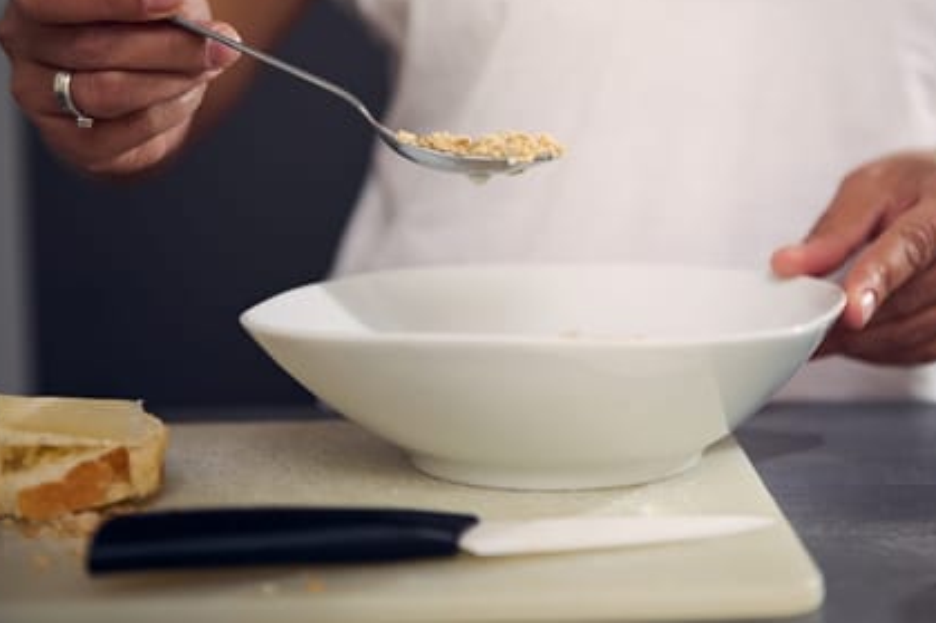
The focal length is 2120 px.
Estimate the physical length of the bowl rim at (530,338) from the picture. [m] Number only. -> 0.206
how big is the knife at (369,534) lengthwise
[m] Number only. -> 0.206
Tell me how far into the scene the white ceramic bowl at (546,360) sits, measured from the camera. [m] Number only. -> 0.683
